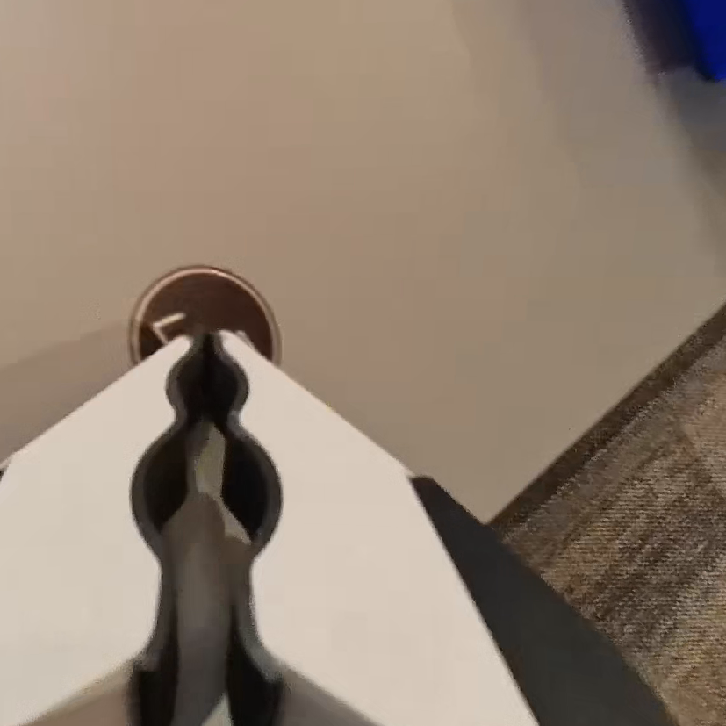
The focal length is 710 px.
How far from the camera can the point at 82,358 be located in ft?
0.456

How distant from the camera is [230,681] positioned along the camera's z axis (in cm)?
7.8

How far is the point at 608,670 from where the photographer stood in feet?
0.247

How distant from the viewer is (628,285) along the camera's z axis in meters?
0.221

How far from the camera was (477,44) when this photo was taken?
206 mm

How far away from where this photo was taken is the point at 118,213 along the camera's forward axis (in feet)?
0.486

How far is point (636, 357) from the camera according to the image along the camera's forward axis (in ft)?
0.717

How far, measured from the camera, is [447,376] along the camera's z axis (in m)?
0.186
